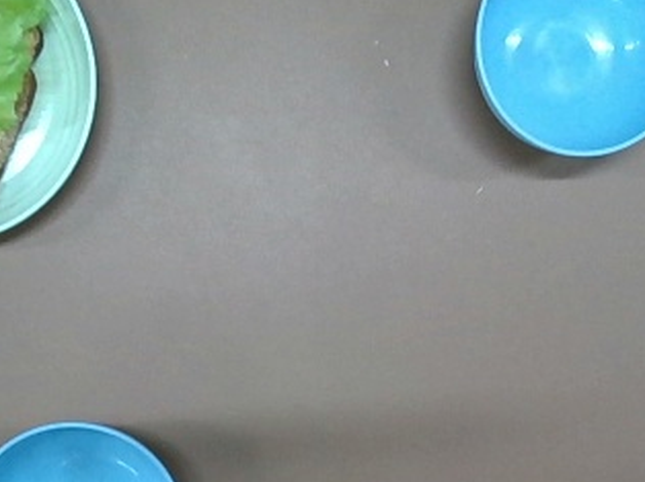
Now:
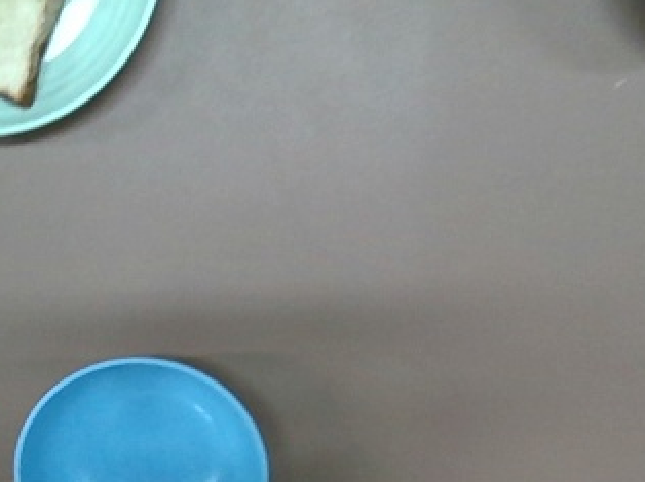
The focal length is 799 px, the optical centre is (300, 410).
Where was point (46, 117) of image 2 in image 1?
[0, 227]
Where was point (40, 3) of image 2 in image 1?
out of view
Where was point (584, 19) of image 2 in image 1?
[444, 140]
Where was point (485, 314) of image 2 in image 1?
[379, 384]
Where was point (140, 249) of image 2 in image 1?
[80, 333]
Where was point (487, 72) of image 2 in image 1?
[367, 184]
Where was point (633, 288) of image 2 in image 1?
[507, 359]
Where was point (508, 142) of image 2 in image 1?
[388, 240]
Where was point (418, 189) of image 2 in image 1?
[314, 280]
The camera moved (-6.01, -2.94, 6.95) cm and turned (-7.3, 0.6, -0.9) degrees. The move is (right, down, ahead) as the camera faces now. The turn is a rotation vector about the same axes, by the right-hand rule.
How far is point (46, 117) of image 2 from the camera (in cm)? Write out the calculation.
In image 1: (0, 227)
Lens distortion: small
Without the rotation = (0, 227) rotated by (7.3, -0.6, 0.9) degrees = (-18, 110)
Parallax in x = -18 - 46 = -64 px
Pixels from centre = -18 - 300 = -318 px
Depth = (focal length * move right - pixels from centre * move ahead) / parallax = (799 * (-6.01) - (-318) * 6.95) / (-64) = (-4801.99 - (-2210.1)) / (-64) = -2591.89 / (-64) = 40.5 cm
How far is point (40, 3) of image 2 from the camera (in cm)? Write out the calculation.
In image 1: out of view, so can't triangulate
Estimated depth ≈ 38.7 cm
